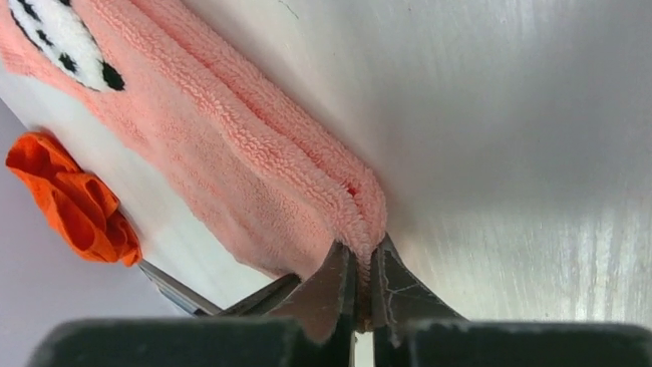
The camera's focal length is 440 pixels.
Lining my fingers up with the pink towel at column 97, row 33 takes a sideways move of 9.8 centimetres left.
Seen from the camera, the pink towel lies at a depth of 15.8 centimetres.
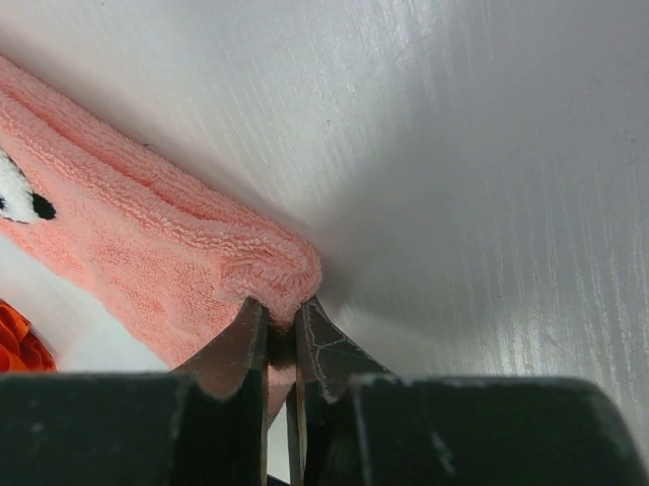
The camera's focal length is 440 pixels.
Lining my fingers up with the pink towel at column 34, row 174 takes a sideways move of 9.0 centimetres left.
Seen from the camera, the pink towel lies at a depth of 15.8 centimetres.
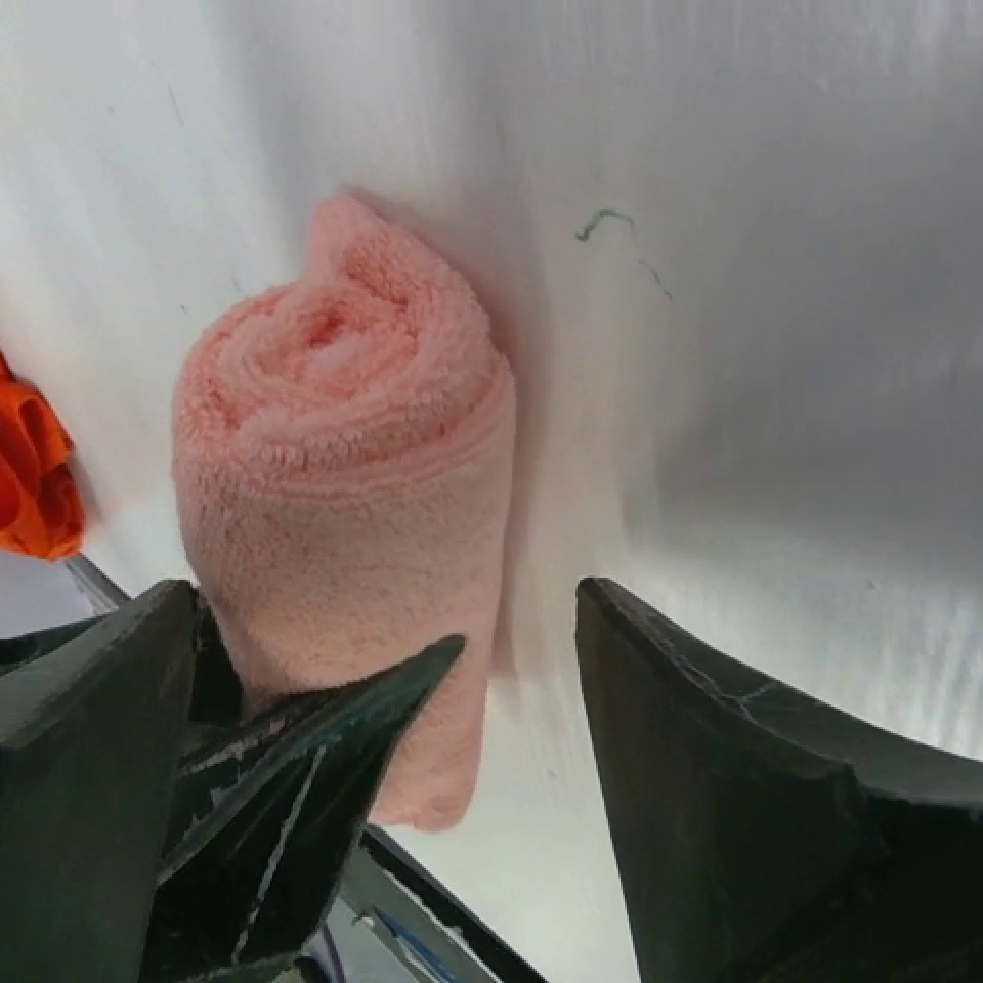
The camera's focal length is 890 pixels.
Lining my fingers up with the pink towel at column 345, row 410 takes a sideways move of 0.6 centimetres left.
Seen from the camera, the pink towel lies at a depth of 14.7 centimetres.
